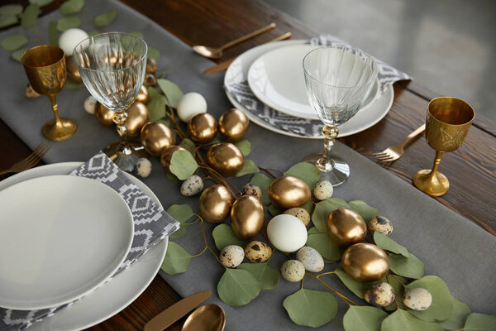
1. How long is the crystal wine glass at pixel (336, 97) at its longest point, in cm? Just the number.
19.0
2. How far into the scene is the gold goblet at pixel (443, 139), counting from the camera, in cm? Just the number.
89.8
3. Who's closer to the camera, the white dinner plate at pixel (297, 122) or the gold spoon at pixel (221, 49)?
white dinner plate
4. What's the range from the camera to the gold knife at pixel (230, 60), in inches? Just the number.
45.7
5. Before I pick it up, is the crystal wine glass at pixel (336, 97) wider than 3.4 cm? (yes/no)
yes
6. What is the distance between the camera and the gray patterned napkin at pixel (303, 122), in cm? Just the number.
102.8
